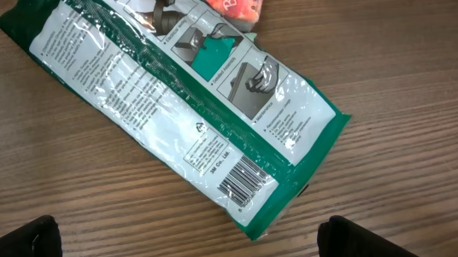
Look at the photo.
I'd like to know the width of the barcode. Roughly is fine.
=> 4 centimeters.
